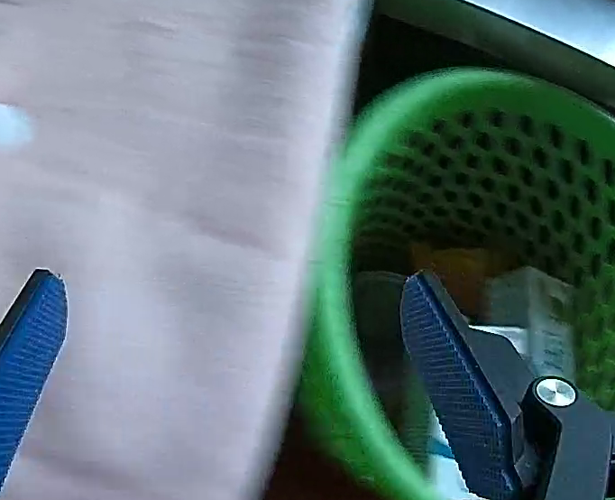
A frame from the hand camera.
Input: What is the true 3D distance from pixel 550,23 to pixel 362,381? Answer in inches. Just the number.
Output: 9.6
Input: Which one is closer to the lens, pixel 294,197 or pixel 603,279, in this image?
Output: pixel 294,197
Input: What's the z-distance of pixel 387,240 from the camera? Answer in inches. Just the number.
Output: 16.4
Input: I want to know how far pixel 323,168 is from the camera. Answer in inches. Just the number.
Output: 7.8
Input: Ranking pixel 362,381 and pixel 550,23 by distance from the camera, which comes out farther?
Output: pixel 550,23
Input: what is distance of pixel 436,175 to the camera
Answer in inches. Just the number.
Output: 14.4
